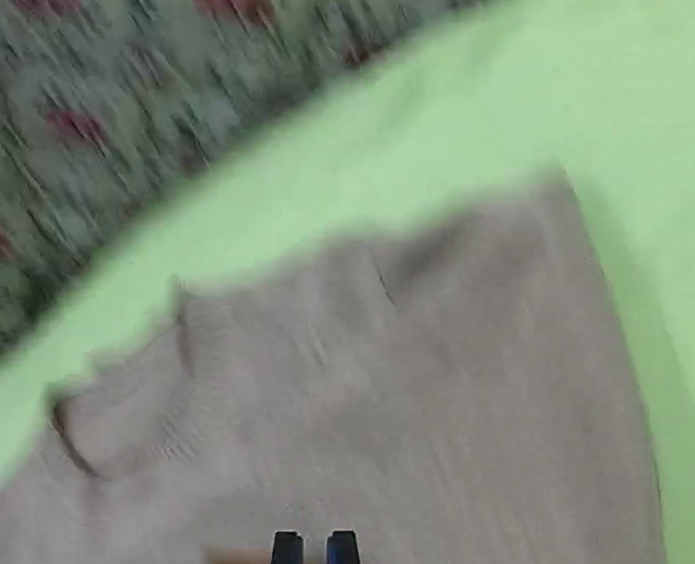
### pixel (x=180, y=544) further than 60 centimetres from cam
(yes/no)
No

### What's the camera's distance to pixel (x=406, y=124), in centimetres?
Roughly 32.6 centimetres

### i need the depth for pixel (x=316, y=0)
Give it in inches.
Roughly 13.8 inches

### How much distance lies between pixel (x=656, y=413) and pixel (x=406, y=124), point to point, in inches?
Roughly 8.8 inches

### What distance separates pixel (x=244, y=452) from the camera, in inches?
Roughly 9.7 inches

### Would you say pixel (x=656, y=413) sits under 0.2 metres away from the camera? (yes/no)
Yes

